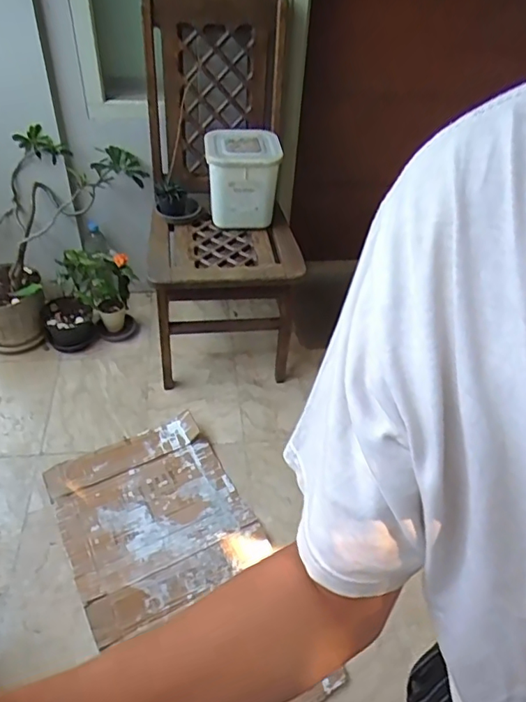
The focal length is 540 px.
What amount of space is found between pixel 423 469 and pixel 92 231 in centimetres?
185.1

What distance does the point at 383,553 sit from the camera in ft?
0.98

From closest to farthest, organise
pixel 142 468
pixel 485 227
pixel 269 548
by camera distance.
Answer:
pixel 485 227, pixel 269 548, pixel 142 468

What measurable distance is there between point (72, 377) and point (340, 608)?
5.358 ft

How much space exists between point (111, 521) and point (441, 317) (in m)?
1.40

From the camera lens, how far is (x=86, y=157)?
176.8 cm

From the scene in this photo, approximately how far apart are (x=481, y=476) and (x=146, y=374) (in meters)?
1.70

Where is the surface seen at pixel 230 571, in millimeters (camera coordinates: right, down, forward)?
(-82, 554, 1352)

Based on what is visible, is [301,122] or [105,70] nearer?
[105,70]

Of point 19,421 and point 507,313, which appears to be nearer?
point 507,313

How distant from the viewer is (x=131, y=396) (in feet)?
5.89

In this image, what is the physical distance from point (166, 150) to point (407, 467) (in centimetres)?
158.2

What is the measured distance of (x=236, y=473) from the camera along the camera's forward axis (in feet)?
5.22

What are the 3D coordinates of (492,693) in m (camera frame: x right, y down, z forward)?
(0.137, 0.205, 0.321)

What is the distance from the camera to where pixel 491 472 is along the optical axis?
24.6 cm

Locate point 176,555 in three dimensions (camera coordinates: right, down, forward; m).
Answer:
(-0.220, 0.521, 1.371)

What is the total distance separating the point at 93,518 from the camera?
1450 millimetres

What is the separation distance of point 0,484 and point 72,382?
0.40 metres

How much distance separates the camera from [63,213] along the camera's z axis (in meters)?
1.78

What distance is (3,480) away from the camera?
152.9 centimetres

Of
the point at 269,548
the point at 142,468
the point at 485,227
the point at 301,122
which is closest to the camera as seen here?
the point at 485,227

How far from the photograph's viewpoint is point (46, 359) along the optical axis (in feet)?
6.19

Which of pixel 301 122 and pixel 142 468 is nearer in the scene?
pixel 142 468
